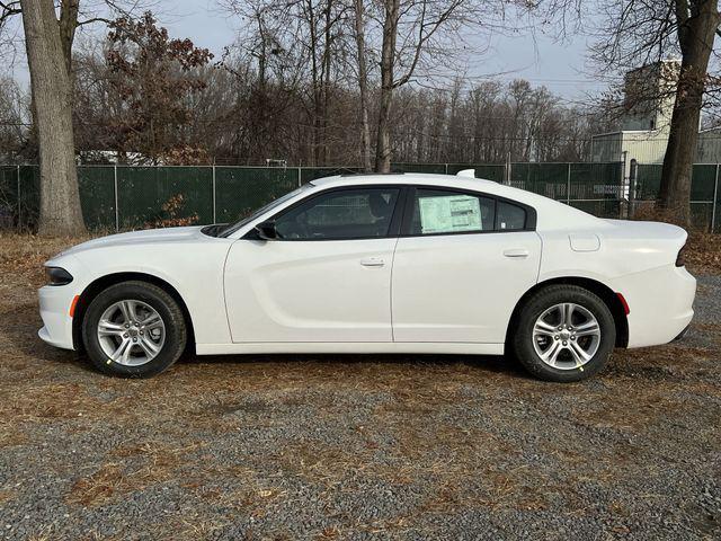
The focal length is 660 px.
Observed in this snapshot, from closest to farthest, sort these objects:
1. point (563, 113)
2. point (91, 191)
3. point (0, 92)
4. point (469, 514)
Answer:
1. point (469, 514)
2. point (91, 191)
3. point (0, 92)
4. point (563, 113)

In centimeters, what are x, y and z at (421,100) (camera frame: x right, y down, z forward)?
(189, -523, 2022)

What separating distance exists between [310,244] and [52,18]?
37.5 ft

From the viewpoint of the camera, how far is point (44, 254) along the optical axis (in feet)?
36.0

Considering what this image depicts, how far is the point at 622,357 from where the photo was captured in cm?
555

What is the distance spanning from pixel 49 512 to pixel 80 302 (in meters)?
2.21

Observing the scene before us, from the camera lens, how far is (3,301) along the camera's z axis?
785cm

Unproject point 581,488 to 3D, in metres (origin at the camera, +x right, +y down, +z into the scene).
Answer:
(1.11, 1.09, 3.28)

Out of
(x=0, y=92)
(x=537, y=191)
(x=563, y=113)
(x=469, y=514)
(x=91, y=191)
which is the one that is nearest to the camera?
(x=469, y=514)

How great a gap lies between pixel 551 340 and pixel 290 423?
6.77 feet

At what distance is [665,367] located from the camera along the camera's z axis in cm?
528

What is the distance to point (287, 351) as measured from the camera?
491 cm

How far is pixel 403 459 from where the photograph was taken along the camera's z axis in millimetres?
3588

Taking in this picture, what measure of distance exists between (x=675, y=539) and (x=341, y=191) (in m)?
3.20

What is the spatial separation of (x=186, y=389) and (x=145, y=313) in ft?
2.17

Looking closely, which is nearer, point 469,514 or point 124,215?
point 469,514

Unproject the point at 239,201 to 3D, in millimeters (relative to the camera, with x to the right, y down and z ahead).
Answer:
(-3391, -1940, 18344)

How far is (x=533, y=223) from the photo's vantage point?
4.94 m

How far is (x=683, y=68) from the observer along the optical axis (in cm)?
1391

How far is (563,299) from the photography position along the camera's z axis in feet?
15.8

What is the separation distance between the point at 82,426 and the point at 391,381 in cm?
213

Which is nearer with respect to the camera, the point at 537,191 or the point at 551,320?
the point at 551,320
